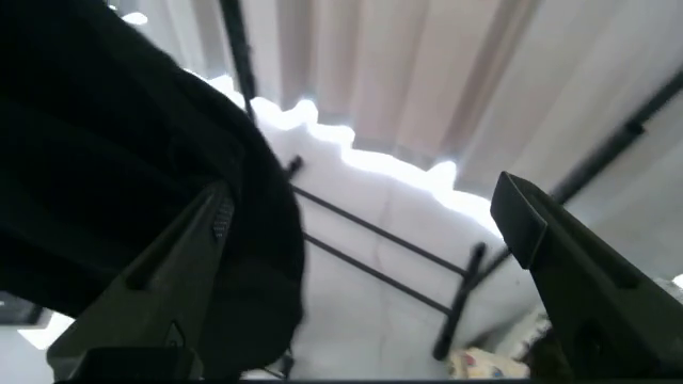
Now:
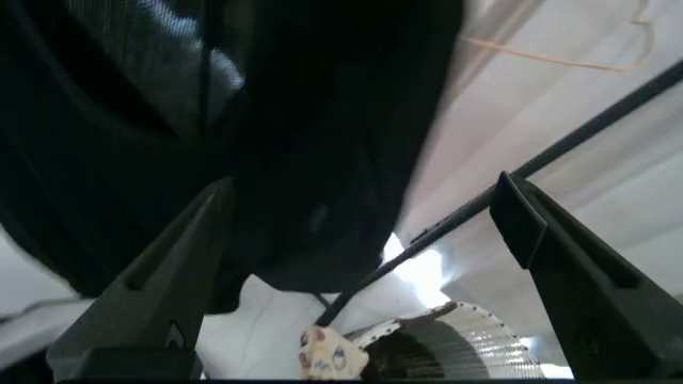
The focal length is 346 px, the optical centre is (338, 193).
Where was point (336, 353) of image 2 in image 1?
[494, 375]
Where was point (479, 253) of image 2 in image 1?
[593, 204]
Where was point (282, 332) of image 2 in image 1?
[410, 352]
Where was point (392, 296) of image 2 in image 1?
[511, 278]
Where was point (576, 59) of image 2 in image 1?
out of view
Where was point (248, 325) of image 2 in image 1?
[374, 355]
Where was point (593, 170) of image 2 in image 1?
out of view
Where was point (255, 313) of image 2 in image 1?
[377, 340]
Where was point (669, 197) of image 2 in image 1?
out of view
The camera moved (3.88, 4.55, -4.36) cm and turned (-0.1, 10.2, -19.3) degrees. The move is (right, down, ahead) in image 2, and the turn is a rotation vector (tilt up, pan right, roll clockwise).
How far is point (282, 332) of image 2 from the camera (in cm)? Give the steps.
In image 1: (410, 352)
Lens distortion: small
Corrected for the turn = (410, 352) rotated by (0.1, -10.2, 19.3) degrees = (293, 355)
Disparity in y = 355 - 332 = 23 px
Pixels from centre = 355 - 193 = 162 px
Depth = (focal length * move down - pixels from centre * move ahead) / disparity = (346 * 4.55 - 162 * (-4.36)) / 23 = (1574.3 - (-706.32)) / 23 = 2280.62 / 23 = 99.2 cm
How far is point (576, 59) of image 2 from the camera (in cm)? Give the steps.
In image 1: out of view, so can't triangulate
Estimated depth ~ 73.3 cm
